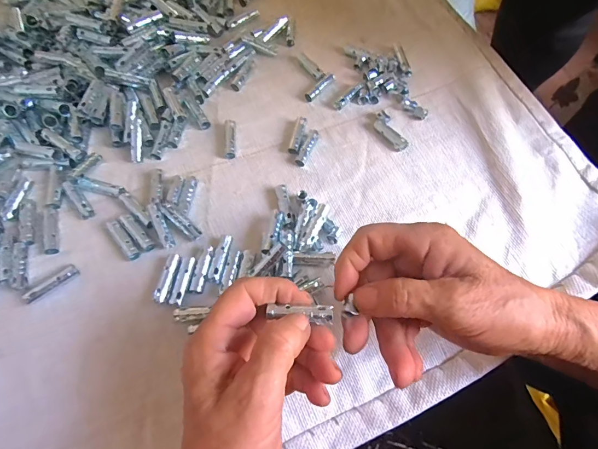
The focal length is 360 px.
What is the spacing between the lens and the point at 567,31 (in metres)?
0.537

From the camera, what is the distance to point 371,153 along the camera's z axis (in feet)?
1.132

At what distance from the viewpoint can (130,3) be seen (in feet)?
1.368

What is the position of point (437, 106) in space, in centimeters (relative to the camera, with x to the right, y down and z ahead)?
(14.5, -12.2, 36.9)

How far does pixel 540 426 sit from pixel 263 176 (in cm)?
43.1

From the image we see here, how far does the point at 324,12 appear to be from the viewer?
0.428 m

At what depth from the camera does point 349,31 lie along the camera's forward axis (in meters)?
0.417

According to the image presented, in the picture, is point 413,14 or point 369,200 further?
point 413,14

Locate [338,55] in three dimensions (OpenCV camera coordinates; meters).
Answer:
(0.045, -0.188, 0.400)

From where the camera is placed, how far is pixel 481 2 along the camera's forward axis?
0.952 metres

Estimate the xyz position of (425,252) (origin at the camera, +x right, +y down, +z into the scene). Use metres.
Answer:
(0.072, 0.016, 0.202)

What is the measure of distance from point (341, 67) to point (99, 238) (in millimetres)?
293

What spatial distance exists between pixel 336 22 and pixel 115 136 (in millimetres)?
276

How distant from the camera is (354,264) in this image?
0.219 m

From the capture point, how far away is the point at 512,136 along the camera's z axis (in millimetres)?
347

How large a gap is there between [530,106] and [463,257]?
26.8 centimetres

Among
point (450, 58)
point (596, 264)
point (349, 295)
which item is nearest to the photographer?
point (349, 295)

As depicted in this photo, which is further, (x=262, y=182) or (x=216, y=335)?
(x=262, y=182)

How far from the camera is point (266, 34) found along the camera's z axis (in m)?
0.399

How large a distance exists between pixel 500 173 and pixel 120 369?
1.169ft

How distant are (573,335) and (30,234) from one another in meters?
0.386

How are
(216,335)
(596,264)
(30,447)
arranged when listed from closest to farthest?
1. (216,335)
2. (30,447)
3. (596,264)

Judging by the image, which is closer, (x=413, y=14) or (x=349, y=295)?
(x=349, y=295)
